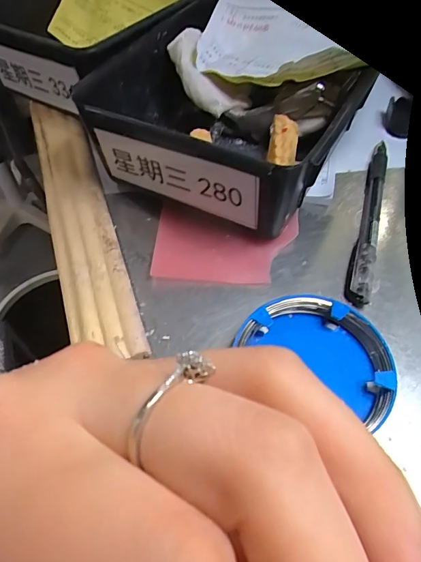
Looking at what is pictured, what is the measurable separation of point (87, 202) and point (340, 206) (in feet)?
0.574

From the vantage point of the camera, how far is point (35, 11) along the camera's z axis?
41.5 cm

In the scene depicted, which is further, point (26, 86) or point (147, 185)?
point (26, 86)

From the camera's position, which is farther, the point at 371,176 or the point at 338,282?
the point at 371,176

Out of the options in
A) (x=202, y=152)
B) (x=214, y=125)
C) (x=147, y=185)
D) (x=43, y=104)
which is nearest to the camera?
(x=202, y=152)

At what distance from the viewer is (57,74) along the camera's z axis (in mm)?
301

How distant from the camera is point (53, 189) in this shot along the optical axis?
0.967ft

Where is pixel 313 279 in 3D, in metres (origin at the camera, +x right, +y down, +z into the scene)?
(0.064, -0.001, 0.252)

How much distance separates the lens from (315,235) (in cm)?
27.0

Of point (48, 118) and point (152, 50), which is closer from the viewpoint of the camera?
point (152, 50)

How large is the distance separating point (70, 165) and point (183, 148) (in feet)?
0.382

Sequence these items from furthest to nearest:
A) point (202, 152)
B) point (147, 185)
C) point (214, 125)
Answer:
1. point (214, 125)
2. point (147, 185)
3. point (202, 152)

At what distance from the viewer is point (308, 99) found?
0.898ft

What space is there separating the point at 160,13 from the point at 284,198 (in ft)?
0.632

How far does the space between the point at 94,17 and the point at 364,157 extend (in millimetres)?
307

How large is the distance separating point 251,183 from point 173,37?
154 mm

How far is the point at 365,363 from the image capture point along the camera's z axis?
21.4 centimetres

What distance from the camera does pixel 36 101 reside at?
0.351 metres

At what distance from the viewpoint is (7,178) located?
4.063 feet

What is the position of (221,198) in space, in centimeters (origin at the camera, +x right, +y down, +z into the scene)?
(0.6, -5.0, 24.8)

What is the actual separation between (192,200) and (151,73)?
0.381ft

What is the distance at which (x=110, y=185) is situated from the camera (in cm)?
30.0

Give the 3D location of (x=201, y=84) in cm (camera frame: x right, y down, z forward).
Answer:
(-0.6, -14.0, 29.1)
